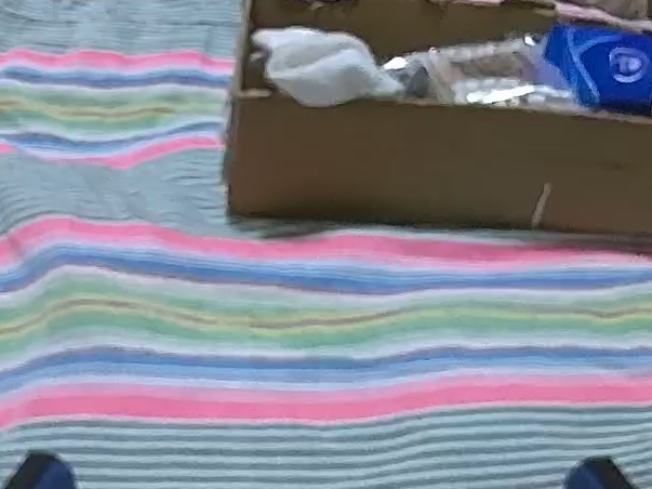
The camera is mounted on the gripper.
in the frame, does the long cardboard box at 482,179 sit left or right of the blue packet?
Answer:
left
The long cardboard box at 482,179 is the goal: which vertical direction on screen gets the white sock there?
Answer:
down
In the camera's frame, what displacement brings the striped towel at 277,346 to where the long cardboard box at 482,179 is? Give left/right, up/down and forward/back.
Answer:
right: 8.8 centimeters, up: 7.0 centimeters, forward: 3.2 centimeters
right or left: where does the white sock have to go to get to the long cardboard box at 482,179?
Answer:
right
